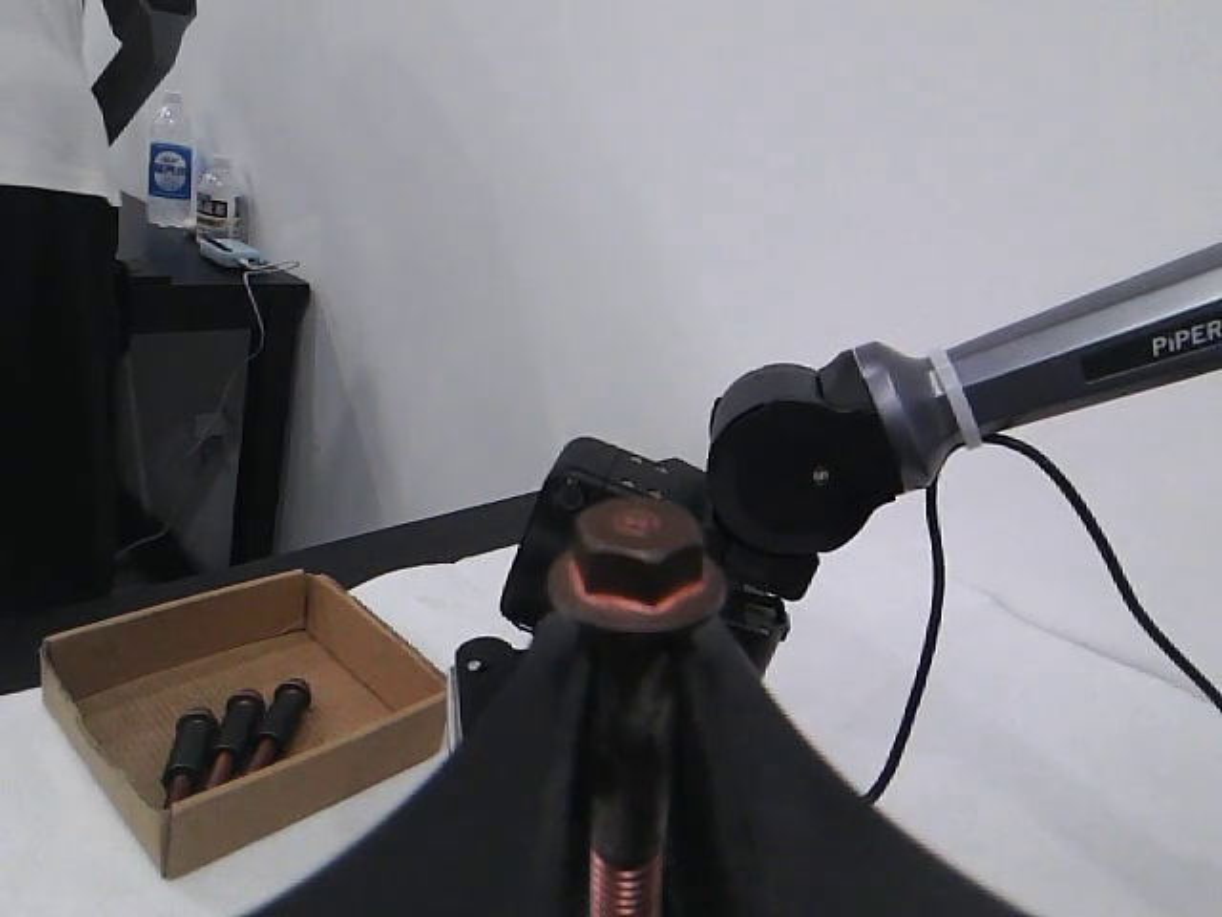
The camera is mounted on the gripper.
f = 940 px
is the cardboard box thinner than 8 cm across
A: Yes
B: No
B: No

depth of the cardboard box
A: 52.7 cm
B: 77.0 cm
A: 52.7 cm

